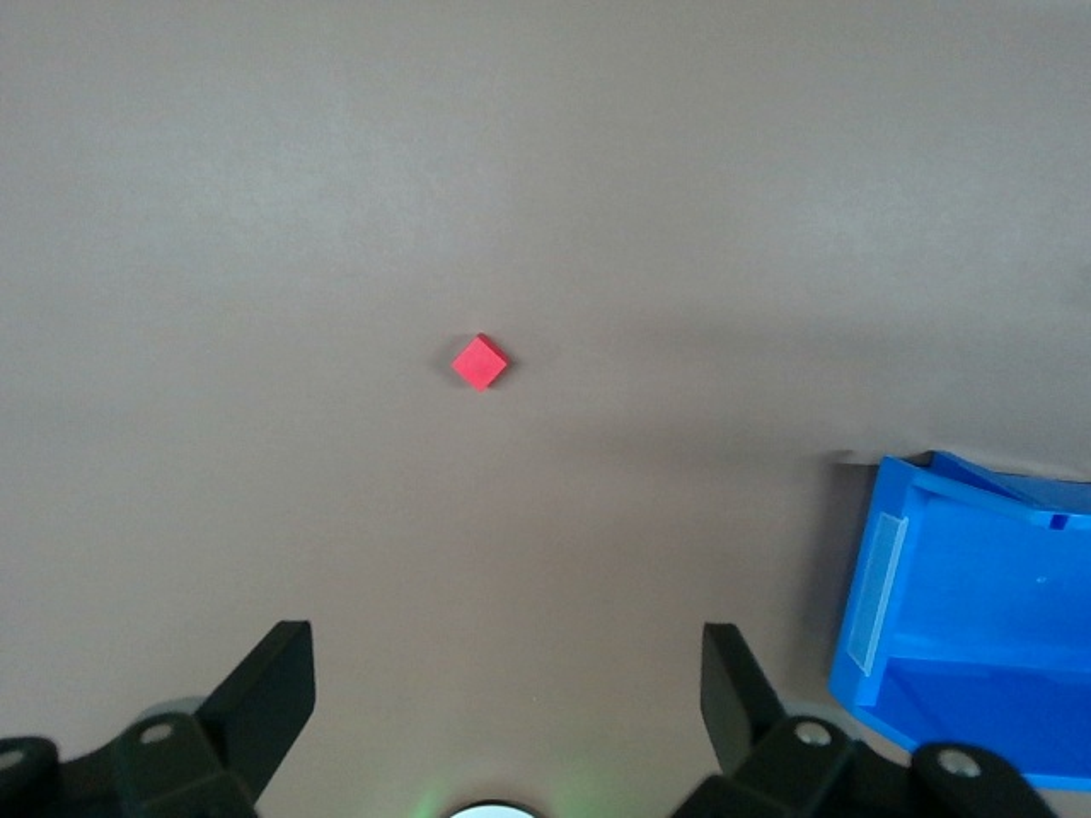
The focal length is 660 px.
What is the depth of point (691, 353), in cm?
60.2
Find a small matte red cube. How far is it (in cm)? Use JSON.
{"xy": [483, 358], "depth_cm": 57.6}
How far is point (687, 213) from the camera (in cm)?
57.4
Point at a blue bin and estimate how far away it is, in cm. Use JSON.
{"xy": [964, 646], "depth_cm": 67.0}
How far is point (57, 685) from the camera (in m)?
0.67
